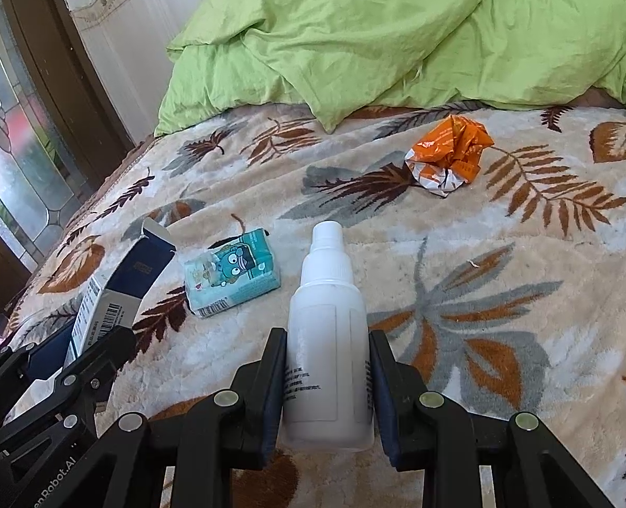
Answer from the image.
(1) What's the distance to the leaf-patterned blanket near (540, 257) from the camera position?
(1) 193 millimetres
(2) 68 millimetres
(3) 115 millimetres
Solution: 1
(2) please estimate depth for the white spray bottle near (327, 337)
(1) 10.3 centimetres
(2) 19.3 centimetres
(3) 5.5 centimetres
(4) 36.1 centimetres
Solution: 1
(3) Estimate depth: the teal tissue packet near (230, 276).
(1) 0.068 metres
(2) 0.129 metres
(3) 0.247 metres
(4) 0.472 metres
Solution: 3
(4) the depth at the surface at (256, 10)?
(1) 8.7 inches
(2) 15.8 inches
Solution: 2
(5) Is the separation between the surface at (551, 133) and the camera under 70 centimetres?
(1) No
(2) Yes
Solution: 2
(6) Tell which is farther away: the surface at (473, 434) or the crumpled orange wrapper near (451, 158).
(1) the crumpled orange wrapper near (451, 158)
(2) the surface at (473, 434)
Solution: 1
